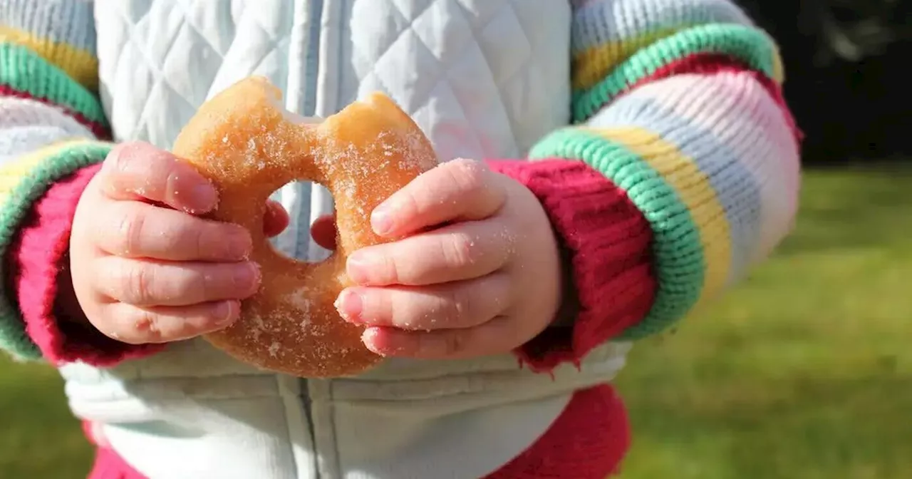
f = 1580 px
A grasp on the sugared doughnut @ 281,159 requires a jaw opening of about 8.7 cm.
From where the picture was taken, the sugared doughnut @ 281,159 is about 47.5 cm away.
